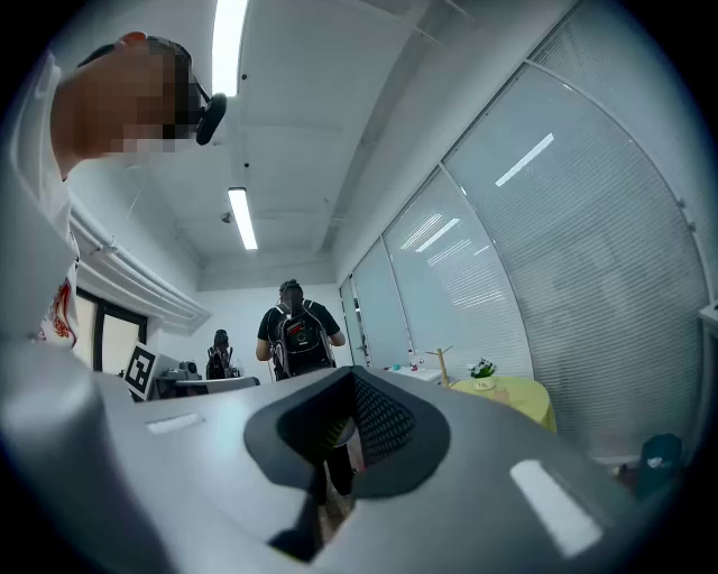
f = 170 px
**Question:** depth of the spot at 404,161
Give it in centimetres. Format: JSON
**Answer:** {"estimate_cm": 155.7}

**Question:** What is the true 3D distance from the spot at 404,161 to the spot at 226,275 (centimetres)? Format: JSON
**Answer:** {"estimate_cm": 381.4}

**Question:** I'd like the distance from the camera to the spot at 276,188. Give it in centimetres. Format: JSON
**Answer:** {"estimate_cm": 222.9}

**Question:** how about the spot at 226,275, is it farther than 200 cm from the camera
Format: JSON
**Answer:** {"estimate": true}

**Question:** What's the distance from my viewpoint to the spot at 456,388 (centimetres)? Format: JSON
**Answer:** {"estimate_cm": 94.1}

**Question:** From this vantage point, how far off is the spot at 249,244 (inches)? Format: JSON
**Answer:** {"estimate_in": 91.0}

